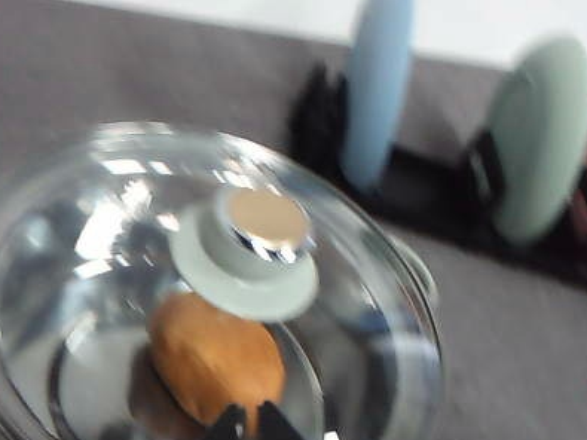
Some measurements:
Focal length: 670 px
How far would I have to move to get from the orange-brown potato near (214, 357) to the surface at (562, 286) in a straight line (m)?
0.493
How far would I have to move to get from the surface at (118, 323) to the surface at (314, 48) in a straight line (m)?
0.572
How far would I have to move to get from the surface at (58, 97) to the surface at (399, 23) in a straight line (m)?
0.307
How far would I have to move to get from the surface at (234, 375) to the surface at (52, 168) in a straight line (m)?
0.142
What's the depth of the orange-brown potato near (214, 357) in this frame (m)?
0.344
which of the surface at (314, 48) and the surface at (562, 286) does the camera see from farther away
surface at (314, 48)
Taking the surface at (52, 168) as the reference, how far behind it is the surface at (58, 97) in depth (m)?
0.268
